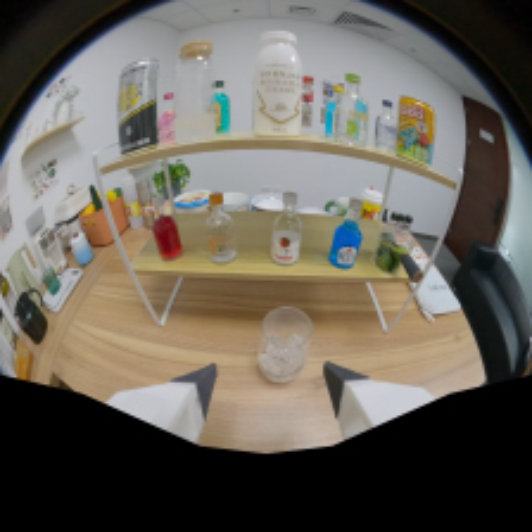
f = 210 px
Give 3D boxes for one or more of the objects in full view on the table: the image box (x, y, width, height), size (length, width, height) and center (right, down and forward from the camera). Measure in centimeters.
- clear glass cup: [256, 306, 58, 76], [7.1, 6.6, 13.6], [2.4, 12.6, 27.8] cm

